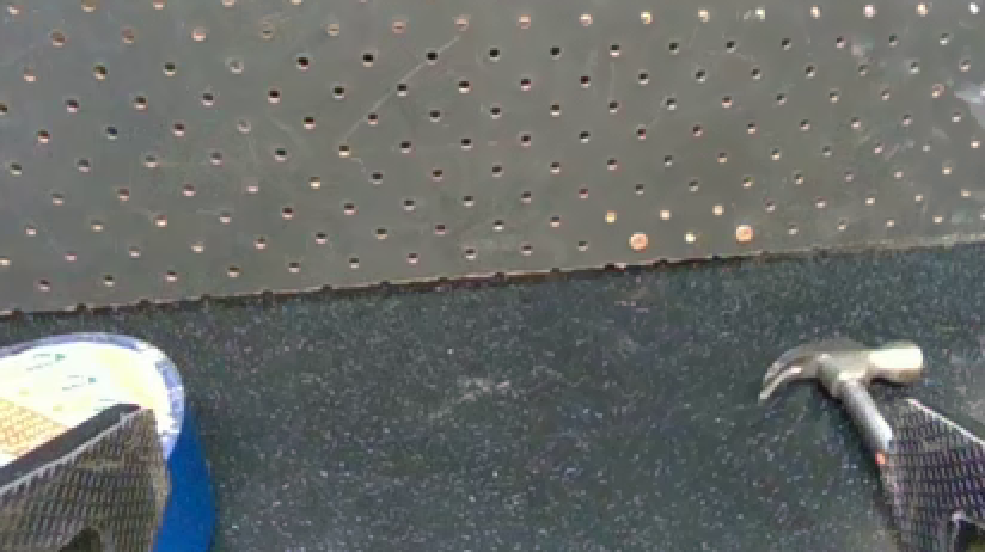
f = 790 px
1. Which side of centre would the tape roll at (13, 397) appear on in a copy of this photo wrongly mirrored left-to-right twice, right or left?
Left
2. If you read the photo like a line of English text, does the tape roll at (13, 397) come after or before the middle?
Before
